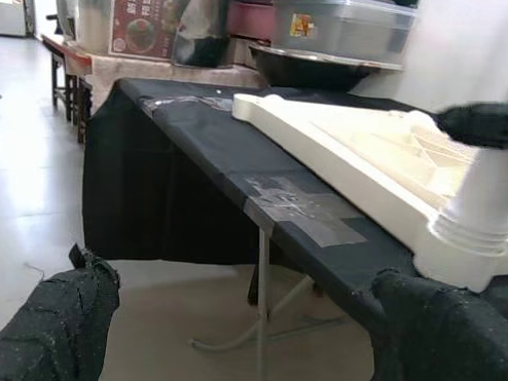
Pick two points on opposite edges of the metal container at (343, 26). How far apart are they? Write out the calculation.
True size ~ 38.5 cm
Edge pixels: (274, 19), (408, 33)
Size in the image = sqrt((408 - 274)**2 + (33 - 19)**2) = 135 px
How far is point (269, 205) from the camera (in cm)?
43.8
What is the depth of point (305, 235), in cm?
39.0
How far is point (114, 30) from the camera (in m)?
1.209
